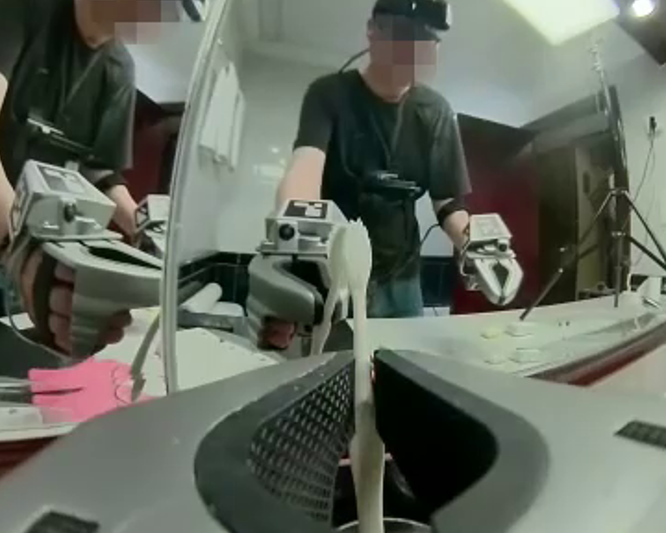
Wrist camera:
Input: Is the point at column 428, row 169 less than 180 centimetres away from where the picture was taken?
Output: Yes.
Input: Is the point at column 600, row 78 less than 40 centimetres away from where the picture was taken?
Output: No.
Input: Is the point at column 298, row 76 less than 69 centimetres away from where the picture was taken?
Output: No.
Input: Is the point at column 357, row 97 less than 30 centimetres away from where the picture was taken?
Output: No.
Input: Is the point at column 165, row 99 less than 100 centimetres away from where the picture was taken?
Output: No.
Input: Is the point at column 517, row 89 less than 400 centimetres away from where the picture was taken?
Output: Yes.
